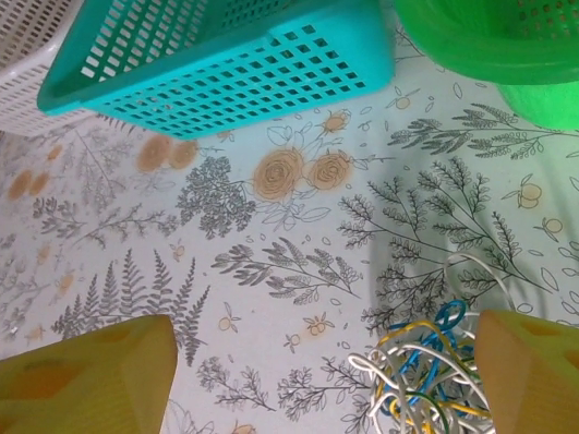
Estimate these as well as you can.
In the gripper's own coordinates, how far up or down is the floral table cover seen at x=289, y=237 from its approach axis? down: 7.9cm
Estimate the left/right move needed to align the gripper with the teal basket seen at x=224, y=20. left: 9.5cm
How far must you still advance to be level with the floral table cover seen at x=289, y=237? 15.7cm
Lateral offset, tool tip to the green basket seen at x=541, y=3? right: 13.5cm
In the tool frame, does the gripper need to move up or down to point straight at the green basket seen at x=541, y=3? up
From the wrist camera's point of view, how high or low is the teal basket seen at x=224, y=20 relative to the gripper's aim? up: 2.9cm
